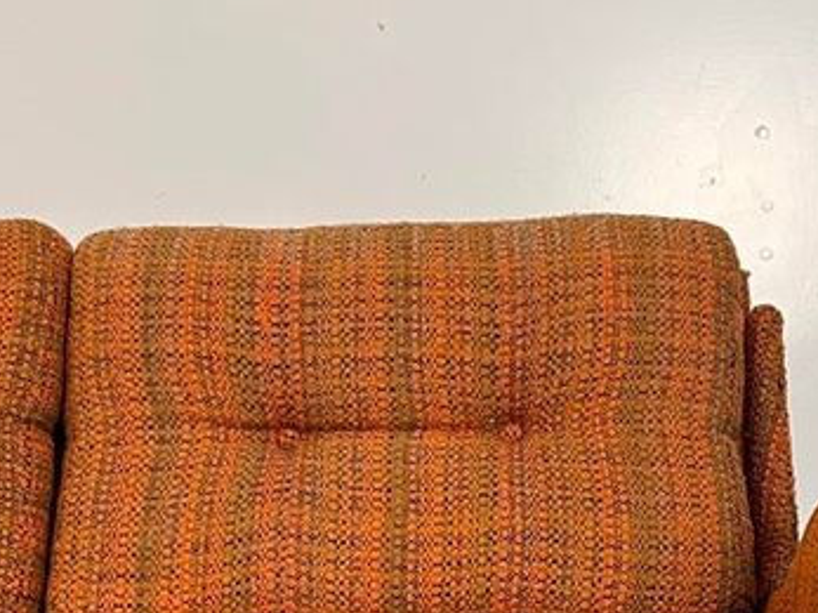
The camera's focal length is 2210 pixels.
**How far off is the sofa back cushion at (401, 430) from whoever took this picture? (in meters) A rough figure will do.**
About 1.7 m.

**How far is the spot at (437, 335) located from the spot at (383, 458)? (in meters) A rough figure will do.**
Looks like 0.1 m.

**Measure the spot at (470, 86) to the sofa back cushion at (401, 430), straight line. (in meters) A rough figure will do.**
Close to 0.6 m.

